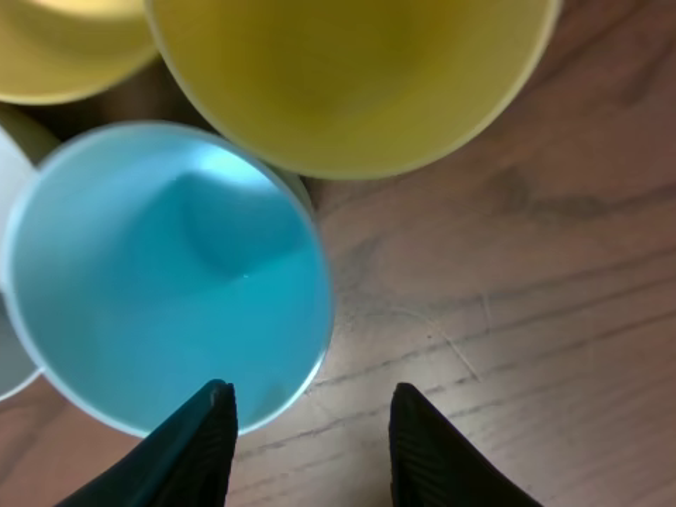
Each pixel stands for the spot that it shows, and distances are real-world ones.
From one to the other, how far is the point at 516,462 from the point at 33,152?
0.757 feet

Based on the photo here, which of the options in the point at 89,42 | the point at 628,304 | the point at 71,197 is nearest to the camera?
the point at 71,197

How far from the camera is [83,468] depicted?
0.217 metres

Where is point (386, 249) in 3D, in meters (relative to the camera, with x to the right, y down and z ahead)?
(0.019, -0.001, 0.184)

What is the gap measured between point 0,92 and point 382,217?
131 millimetres

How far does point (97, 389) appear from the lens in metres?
0.111

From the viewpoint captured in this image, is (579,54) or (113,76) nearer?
(113,76)

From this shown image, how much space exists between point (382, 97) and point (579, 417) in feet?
0.532

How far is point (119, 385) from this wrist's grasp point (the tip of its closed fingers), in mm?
55

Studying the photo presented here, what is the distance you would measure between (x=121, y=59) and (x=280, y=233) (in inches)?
3.22

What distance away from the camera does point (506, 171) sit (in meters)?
0.175

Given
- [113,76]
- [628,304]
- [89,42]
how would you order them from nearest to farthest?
[113,76]
[89,42]
[628,304]

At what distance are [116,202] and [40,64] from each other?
64 millimetres

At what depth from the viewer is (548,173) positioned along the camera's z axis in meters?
0.176

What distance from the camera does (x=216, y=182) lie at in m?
0.171

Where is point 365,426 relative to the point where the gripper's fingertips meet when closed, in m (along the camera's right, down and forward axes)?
(0.019, 0.044, 0.114)

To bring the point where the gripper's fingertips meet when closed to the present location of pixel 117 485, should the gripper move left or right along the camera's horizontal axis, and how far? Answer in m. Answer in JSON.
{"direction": "left", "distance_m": 0.023}

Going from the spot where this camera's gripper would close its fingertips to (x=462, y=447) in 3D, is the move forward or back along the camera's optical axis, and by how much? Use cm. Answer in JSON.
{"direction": "back", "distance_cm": 2.5}

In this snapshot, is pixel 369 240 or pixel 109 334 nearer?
pixel 109 334

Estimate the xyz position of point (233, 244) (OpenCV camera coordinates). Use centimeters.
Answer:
(-4.1, -0.4, 17.8)

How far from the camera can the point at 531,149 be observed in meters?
0.173

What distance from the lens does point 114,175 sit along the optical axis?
115mm

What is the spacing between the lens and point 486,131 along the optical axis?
0.171m

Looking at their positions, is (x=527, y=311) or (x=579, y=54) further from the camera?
(x=527, y=311)

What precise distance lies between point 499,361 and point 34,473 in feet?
0.761

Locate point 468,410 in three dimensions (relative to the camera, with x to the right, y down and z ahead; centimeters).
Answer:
(5.7, 6.9, 20.6)

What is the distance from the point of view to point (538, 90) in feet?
0.547
